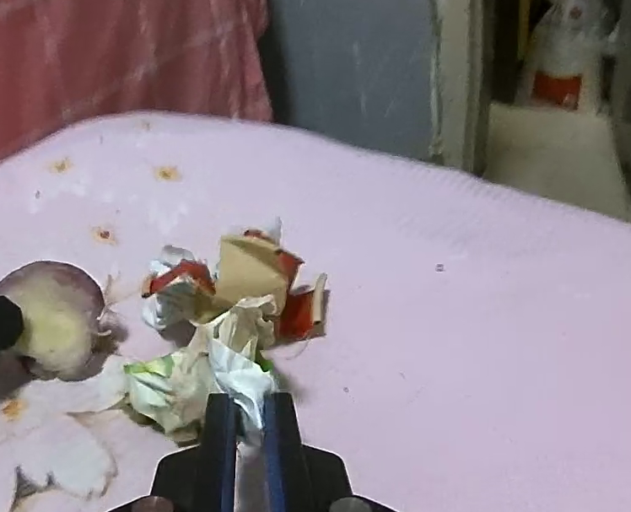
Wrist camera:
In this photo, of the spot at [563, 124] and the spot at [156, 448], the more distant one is the spot at [563, 124].
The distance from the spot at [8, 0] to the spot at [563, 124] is 136.5 cm.
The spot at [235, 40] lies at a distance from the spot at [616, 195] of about 93.9 cm.
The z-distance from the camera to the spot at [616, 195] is 105.1 cm.
